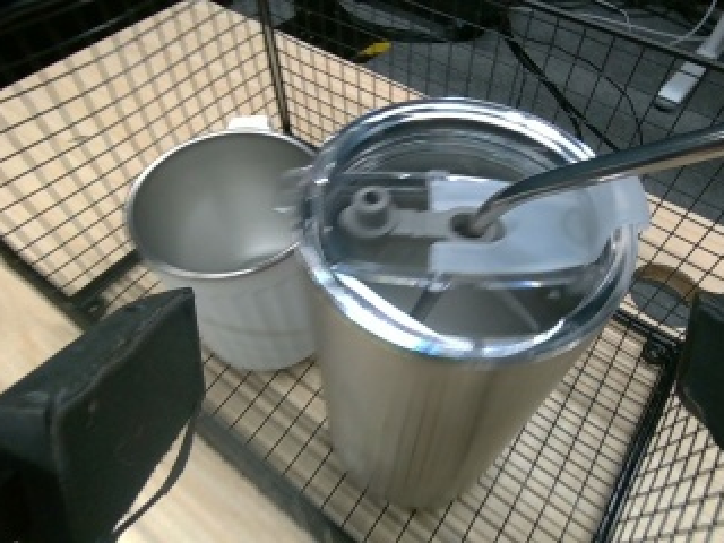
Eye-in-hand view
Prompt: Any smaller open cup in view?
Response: Yes.

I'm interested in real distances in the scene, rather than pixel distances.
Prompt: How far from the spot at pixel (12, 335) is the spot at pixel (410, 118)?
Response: 29.2cm.

